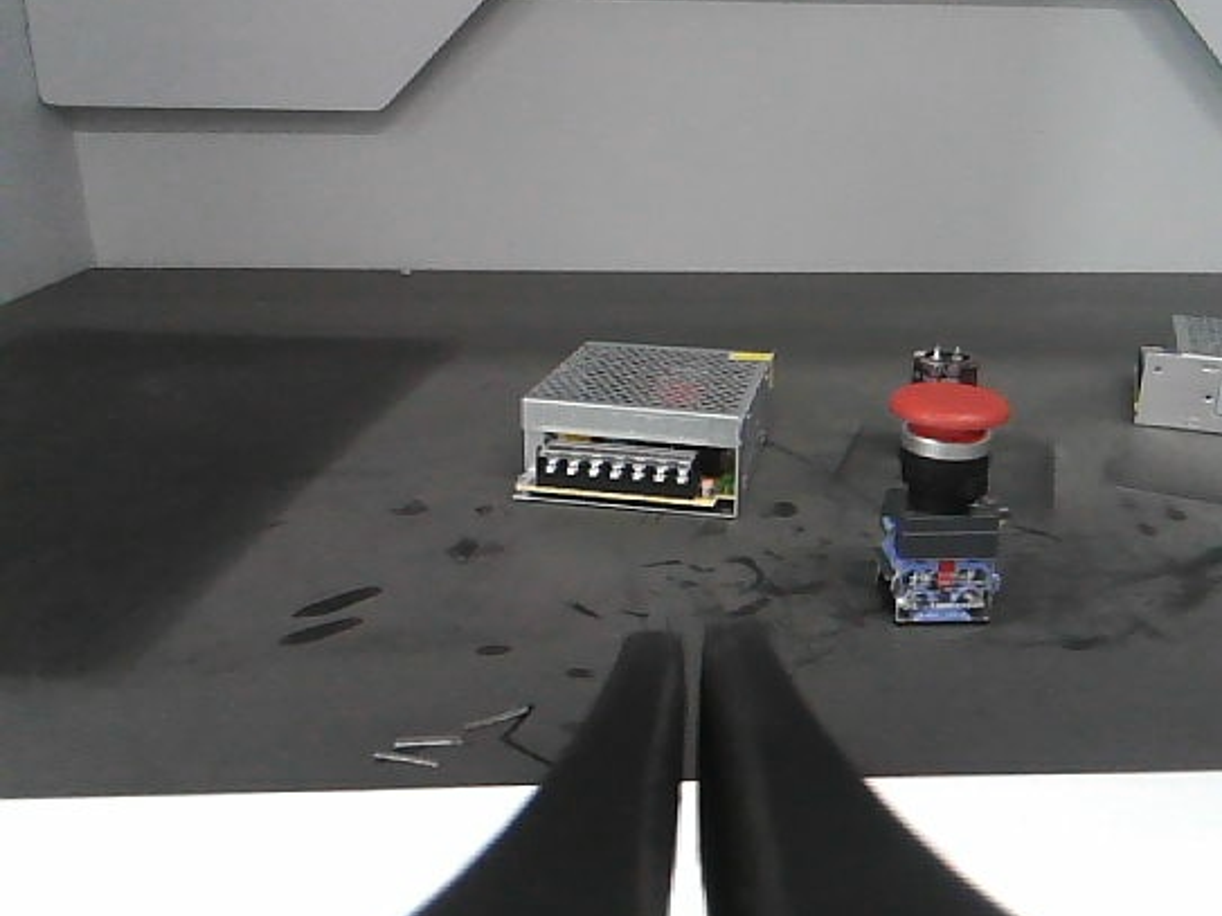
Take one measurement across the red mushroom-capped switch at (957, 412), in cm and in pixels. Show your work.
Physical span ≈ 3.8 cm
Opposite edges: (889, 406), (1008, 418)
Span in the image = √((1008 - 889)² + (418 - 406)²) = 120 px
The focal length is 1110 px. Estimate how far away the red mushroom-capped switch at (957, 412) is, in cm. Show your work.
Distance = focal length · physical span / span in the image = 1110 · 3.8 / 120 = 35.1 cm
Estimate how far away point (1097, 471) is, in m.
0.514
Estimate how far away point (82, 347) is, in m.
0.697
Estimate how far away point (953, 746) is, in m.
0.309
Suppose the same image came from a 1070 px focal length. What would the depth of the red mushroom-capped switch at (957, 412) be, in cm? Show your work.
Distance = focal length · physical span / span in the image = 1070 · 3.8 / 120 = 33.9 cm
